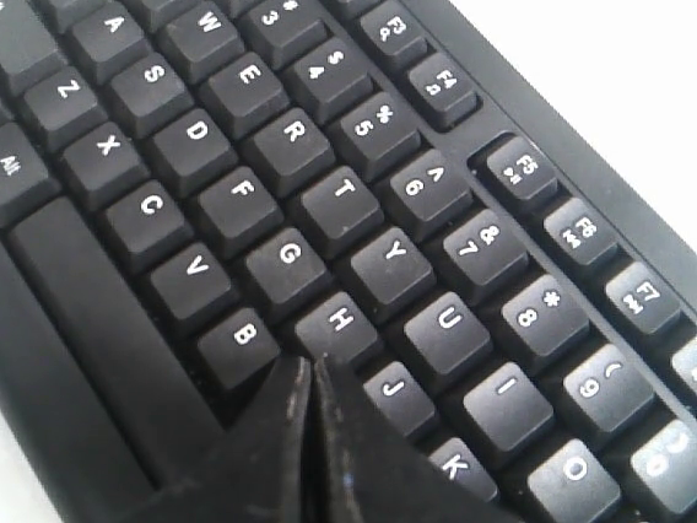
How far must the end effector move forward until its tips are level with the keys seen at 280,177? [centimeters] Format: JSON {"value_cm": 4}
